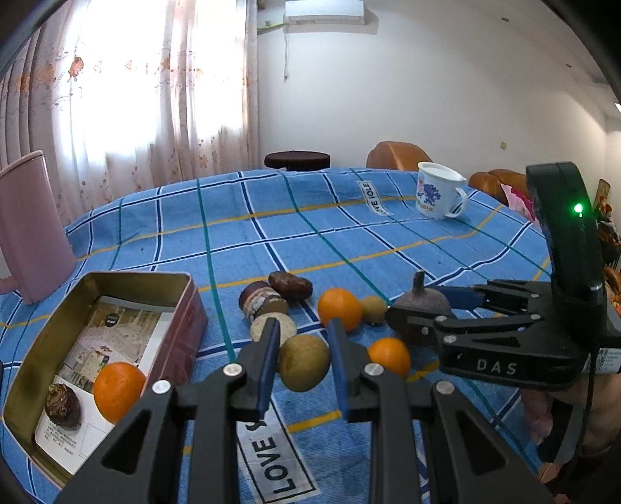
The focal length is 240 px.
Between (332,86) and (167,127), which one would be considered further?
(332,86)

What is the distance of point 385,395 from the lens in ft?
0.212

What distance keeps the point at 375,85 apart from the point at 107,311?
2670mm

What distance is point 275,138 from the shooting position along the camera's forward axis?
7.544 ft

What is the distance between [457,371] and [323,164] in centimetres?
209.9

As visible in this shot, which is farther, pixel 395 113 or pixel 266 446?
pixel 395 113

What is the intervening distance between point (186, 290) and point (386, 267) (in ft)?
0.713

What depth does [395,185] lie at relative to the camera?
0.465 m

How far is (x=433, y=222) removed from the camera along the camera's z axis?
0.406 m

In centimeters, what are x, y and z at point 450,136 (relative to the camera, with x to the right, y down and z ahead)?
(160.5, -141.1, 195.1)

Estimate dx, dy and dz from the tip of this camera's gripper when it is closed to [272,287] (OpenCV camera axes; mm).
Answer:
(-28, -15, 82)

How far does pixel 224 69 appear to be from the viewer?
4.541 ft

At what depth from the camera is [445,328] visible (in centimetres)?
11.2

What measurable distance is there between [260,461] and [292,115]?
2660mm

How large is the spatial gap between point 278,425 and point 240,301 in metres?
0.105

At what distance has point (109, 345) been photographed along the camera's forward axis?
0.520 ft

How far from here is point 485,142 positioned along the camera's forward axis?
6.114 feet

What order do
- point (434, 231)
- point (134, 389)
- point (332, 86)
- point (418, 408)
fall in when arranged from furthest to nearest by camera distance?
point (332, 86) > point (434, 231) > point (134, 389) > point (418, 408)

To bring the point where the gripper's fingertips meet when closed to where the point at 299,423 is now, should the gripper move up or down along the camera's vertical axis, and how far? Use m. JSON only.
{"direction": "down", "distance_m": 0.067}

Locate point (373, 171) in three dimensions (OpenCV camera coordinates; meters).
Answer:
(0.151, -0.204, 0.469)

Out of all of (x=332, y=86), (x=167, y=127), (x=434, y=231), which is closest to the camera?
(x=434, y=231)

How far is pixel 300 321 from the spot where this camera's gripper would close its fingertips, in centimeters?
7.5

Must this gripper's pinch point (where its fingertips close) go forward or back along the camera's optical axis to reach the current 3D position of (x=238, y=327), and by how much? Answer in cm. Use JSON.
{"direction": "forward", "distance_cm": 6.4}

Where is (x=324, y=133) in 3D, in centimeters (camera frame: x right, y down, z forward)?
(21.4, -138.1, 221.5)

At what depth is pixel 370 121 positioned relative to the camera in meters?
2.055

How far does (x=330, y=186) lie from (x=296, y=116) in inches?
88.29

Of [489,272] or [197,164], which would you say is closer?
[489,272]
